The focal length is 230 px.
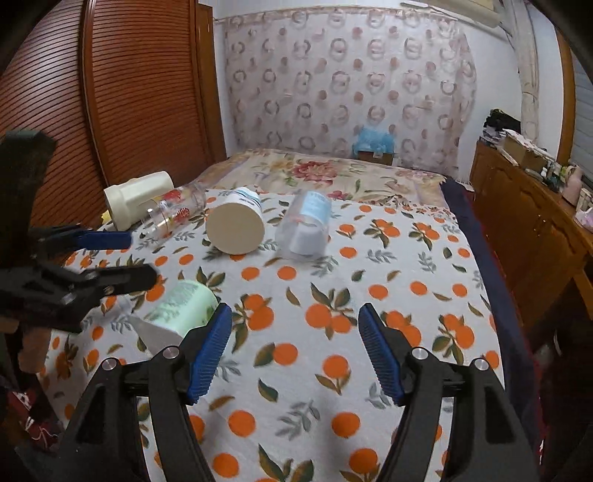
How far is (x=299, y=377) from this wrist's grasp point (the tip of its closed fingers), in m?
0.072

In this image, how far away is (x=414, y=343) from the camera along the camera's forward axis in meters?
0.175

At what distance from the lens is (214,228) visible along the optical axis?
0.258 meters

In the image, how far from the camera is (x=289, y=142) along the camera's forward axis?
6.767 feet

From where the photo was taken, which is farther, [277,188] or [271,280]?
[277,188]

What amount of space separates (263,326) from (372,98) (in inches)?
81.47

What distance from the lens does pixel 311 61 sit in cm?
149.1

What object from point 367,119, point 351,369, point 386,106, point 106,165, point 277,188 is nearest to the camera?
point 351,369

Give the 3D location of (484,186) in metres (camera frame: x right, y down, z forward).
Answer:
(1.575, -0.530, 1.355)

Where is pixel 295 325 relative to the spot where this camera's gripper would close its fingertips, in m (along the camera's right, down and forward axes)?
(0.000, 0.032, 0.072)

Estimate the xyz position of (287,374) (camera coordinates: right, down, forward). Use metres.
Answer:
(-0.006, 0.100, 0.164)

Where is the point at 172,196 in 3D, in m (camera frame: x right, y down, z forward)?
(-0.188, -0.082, 0.307)

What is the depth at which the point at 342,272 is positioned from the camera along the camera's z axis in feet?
0.819

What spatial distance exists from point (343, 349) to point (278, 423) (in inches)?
3.26

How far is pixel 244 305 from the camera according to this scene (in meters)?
0.221

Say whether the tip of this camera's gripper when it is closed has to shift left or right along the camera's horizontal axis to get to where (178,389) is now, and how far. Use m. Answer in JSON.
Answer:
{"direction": "left", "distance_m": 0.038}

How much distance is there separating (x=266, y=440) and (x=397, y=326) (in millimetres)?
151

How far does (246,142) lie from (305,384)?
2.422m

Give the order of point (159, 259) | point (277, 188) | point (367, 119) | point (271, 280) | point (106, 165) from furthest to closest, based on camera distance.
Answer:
point (367, 119)
point (277, 188)
point (106, 165)
point (159, 259)
point (271, 280)

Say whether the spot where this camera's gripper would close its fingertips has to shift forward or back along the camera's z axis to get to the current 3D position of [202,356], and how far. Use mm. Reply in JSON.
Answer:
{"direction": "back", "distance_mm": 57}

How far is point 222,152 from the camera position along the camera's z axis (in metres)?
2.185

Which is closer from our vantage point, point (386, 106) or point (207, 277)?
point (207, 277)

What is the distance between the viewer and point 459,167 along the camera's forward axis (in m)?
1.622

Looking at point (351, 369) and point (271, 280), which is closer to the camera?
point (351, 369)

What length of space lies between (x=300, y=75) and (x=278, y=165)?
1.123 meters

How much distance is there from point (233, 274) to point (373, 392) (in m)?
0.190

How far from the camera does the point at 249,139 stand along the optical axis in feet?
7.031
